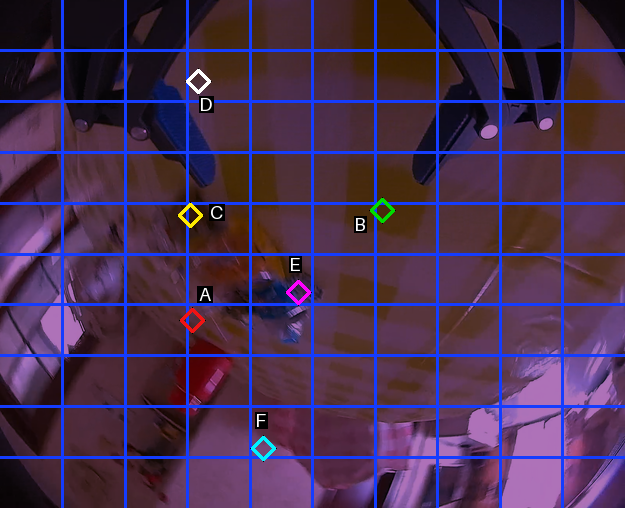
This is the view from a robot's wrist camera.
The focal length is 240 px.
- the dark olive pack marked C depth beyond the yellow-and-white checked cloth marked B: 5.8 centimetres
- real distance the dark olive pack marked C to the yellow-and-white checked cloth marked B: 18.6 centimetres
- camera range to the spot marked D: 14.2 centimetres
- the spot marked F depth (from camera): 101.1 centimetres
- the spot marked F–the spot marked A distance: 106.0 centimetres
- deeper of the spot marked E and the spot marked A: the spot marked A
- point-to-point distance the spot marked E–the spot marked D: 22.2 centimetres
